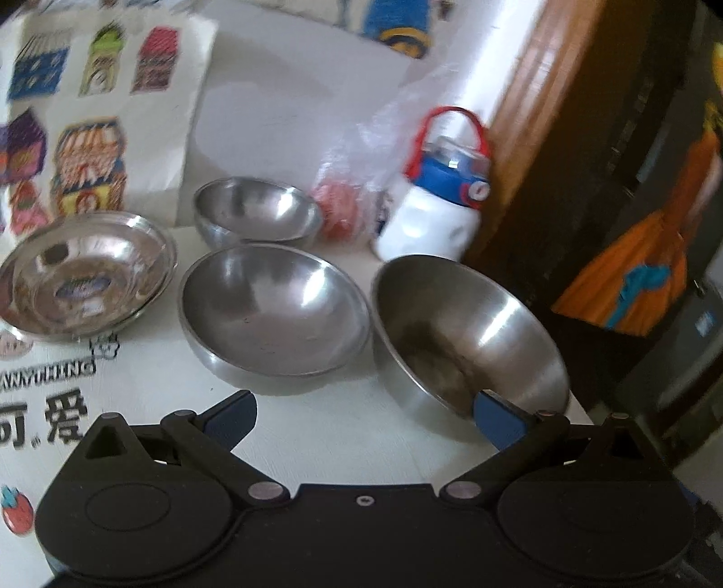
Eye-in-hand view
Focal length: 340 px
Compute the depth of the small bowl at [258, 212] in camera coordinates. Reply in plain English. Answer: Roughly 32.5 cm.
Compute the depth of the shallow steel plate at [86, 271] in camera coordinates. Reply in plain English. Answer: Roughly 21.1 cm.
Compute the depth of point [535, 113] in camera coordinates. Reply in plain English. Answer: Roughly 32.9 cm.
Compute the depth of the medium bowl at [271, 312] in camera coordinates. Reply in plain English. Answer: Roughly 23.9 cm.
Compute the depth of the large bowl at [466, 334] in camera coordinates. Reply in plain English. Answer: Roughly 29.2 cm.
